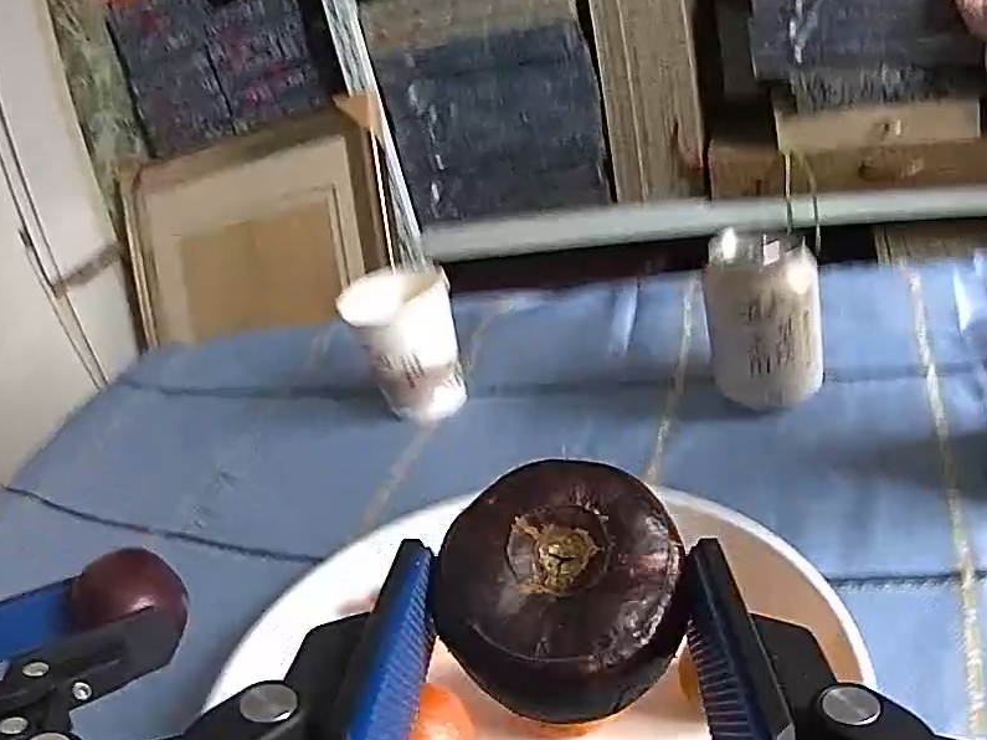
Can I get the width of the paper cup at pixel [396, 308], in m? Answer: Close to 0.060 m.
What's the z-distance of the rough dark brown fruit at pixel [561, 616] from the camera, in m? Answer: 0.109 m from the camera.
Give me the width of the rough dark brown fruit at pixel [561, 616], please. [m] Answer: That'd be about 0.040 m.
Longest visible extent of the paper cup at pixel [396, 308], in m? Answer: 0.104 m, roughly.
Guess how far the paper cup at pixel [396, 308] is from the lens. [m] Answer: Close to 0.493 m.
